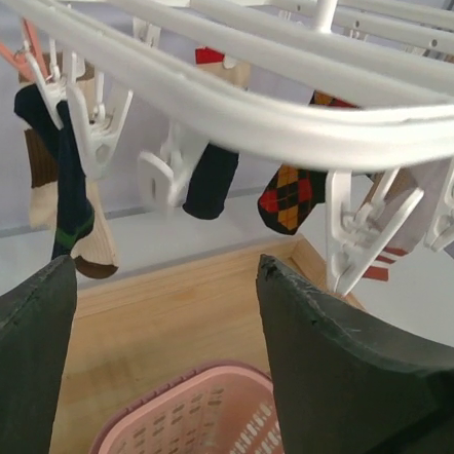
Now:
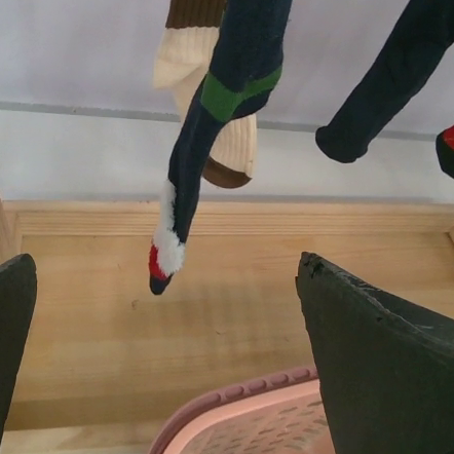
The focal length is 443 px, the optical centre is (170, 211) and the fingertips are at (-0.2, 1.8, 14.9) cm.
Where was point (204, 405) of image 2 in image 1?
[118, 418]
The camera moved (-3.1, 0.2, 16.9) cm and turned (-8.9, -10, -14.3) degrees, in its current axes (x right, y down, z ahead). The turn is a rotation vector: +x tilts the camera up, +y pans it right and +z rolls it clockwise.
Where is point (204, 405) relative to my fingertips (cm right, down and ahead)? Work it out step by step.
Match in image 1: (118, 418)
Lens distortion: small
Corrected for the turn = (118, 418) rotated by (8.9, 10, 14.3) degrees = (158, 329)
Shift in y = 329 − 405 = -76 px
Pixels from centre = 329 − 211 = 118 px
Depth = (focal length × move down − pixels from centre × move ahead) / shift = (443 × 0.2 − 118 × 16.9) / (-76) = (88.6 − 1994.2) / (-76) = -1905.6 / (-76) = 25.1 cm
Right of the camera = (x − centre x) × depth / focal length = (204 − 170) × 25.1 / 443 = 1.9 cm
Down from the camera = (y − centre y) × depth / focal length = (405 − 211) × 25.1 / 443 = 11.0 cm
From the fingertips = (right, down, depth) − fingertips = (1.9, 11.0, 25.1) − (-0.2, 1.8, 14.9) = (2.1, 9.2, 10.2) cm
If I closed now, would that point be between the fingertips? no
